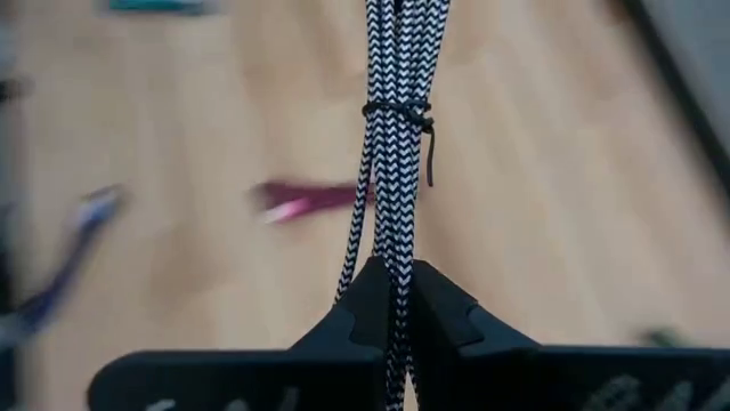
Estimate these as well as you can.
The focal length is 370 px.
**Question:** Depth of the spot at pixel (441,321) from the viewer?
**Answer:** Roughly 6.8 cm

**Question:** closer one? the spot at pixel (663,58) / the spot at pixel (91,80)
**Answer:** The spot at pixel (663,58)

**Question:** Measured from the camera, is the spot at pixel (64,119) farther than the spot at pixel (493,109)?
**Answer:** Yep

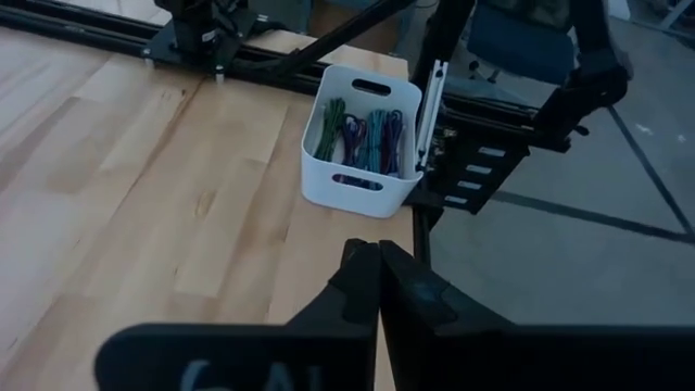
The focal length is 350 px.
**Question:** Depth of the white bin at (358,193) from the viewer?
**Answer:** Roughly 41.6 cm

**Question:** closer one? the spot at pixel (440,176) / the spot at pixel (503,201)
**Answer:** The spot at pixel (440,176)

**Question:** Measured from the camera, is the spot at pixel (595,70) farther than the spot at pixel (168,196)?
**Answer:** Yep

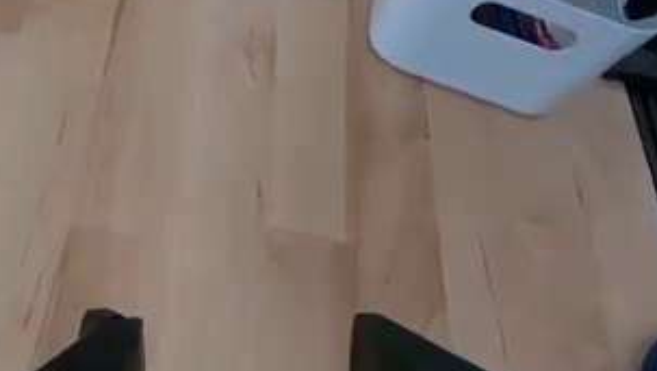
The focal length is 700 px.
**Question:** Depth of the bin at (439,16) from the viewer?
**Answer:** Roughly 42.0 cm

**Question:** closer one? the spot at pixel (443,48) / the spot at pixel (92,235)
**Answer:** The spot at pixel (92,235)

**Question:** Measured from the camera, is the spot at pixel (595,196) farther than the spot at pixel (31,337)?
**Answer:** Yep

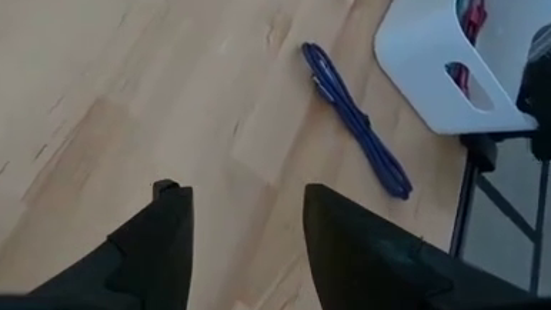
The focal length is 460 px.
**Question:** Depth of the white bin at (430,16) from the viewer?
**Answer:** Roughly 39.0 cm

**Question:** closer one? the spot at pixel (13,7) / the spot at pixel (199,106)
**Answer:** The spot at pixel (13,7)

**Question:** Measured from the camera, is the spot at pixel (543,115) farther than the spot at pixel (84,66)?
**Answer:** Yep

